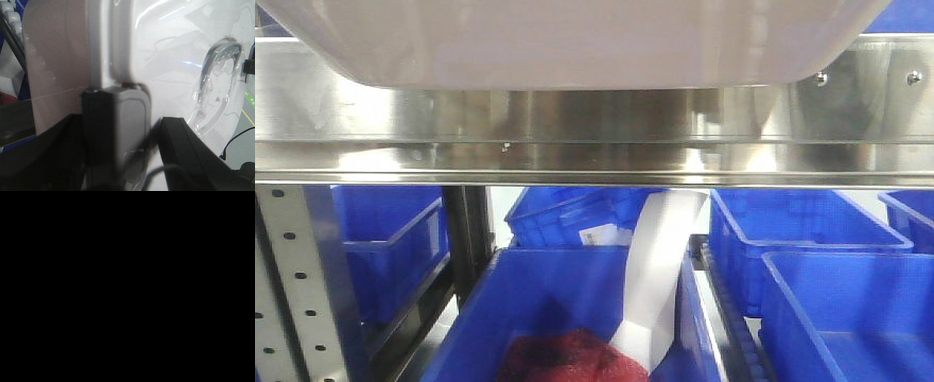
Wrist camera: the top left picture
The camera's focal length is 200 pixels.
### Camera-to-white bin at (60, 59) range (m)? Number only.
0.10

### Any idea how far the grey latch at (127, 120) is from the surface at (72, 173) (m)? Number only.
0.03

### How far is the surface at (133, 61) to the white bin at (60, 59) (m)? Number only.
0.04

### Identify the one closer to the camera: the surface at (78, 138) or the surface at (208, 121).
surface at (78, 138)

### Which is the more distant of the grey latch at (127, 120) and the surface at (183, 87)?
surface at (183, 87)

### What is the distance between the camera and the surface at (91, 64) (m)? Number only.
0.09

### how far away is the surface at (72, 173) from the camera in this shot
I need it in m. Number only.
0.07

